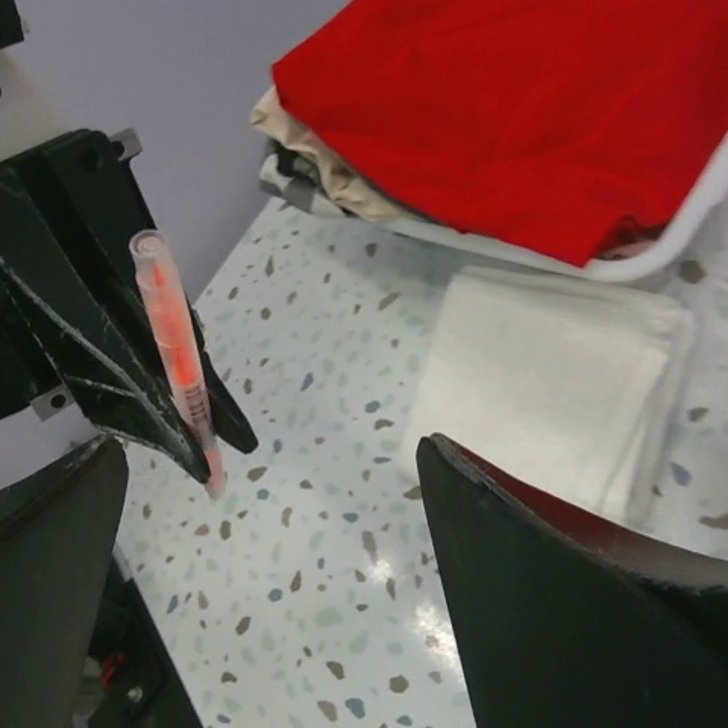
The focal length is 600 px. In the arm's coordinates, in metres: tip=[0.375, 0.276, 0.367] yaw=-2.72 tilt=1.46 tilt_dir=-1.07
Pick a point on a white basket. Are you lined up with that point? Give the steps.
White basket: at (716, 181)
Going straight down, the gripper lands at: (612, 624)
Offset right in the image ≈ 0.141 m
Offset up in the image ≈ 0.209 m
Image right, in the arm's axes = (cos(yaw), sin(yaw)) = (cos(-2.72), sin(-2.72)) = (-0.912, -0.409)
Image up, in the arm's axes = (-sin(yaw), cos(yaw)) = (0.409, -0.912)
Move = offset right · image right + offset up · image up = 0.141 · (-0.912, -0.409) + 0.209 · (0.409, -0.912) = (-0.043, -0.248) m
Target = tip + move = (0.375, 0.276) + (-0.043, -0.248) = (0.332, 0.028) m
Length of the move = √((-0.043)² + (-0.248)²) = 0.252 m
Lined up (within 0.02 m)? 0.252 ≥ 0.02, so no
